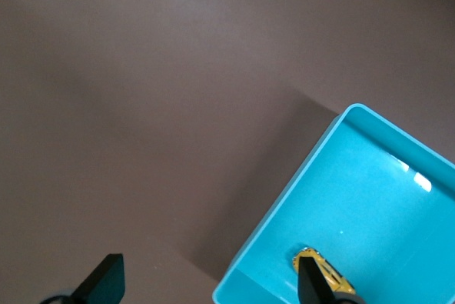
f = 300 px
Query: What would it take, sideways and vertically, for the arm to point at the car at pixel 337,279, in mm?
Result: Getting the TCP in line with the car at pixel 337,279 takes 173 mm right and 165 mm down.
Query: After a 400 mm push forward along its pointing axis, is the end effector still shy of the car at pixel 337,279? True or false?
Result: false
